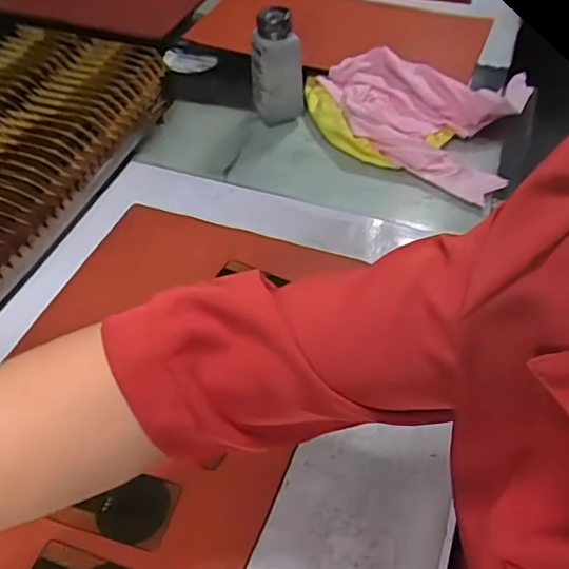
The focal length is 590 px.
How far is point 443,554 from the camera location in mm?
403

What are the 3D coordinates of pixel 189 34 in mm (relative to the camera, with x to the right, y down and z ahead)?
(-141, -371, 876)

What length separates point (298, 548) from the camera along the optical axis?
0.41 meters

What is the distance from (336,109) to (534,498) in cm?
56.3

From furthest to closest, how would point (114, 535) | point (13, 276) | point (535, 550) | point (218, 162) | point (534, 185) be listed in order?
1. point (218, 162)
2. point (13, 276)
3. point (114, 535)
4. point (535, 550)
5. point (534, 185)

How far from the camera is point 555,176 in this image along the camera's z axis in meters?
0.22

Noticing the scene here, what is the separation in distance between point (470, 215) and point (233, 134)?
1.053 feet

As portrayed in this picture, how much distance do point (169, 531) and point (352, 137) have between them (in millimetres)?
463

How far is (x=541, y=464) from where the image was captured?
0.26 metres

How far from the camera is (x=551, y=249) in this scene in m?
0.21

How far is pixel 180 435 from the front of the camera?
29.5 centimetres

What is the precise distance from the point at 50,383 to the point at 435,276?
17.7cm

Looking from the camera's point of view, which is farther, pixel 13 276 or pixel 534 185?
pixel 13 276

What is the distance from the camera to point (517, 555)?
0.861 ft

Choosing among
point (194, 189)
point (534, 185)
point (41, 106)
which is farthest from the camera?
point (194, 189)

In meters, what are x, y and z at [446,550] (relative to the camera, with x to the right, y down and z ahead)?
(0.111, 0.182, 0.405)

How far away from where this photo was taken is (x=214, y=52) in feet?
2.68

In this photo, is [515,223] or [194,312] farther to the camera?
[194,312]

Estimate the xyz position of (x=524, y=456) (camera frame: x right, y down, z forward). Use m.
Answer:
(0.110, 0.079, 0.272)

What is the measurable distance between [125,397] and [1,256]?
0.32 metres

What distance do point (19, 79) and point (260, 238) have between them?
12.68 inches

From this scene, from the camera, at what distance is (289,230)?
2.071ft

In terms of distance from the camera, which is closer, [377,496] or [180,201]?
[377,496]
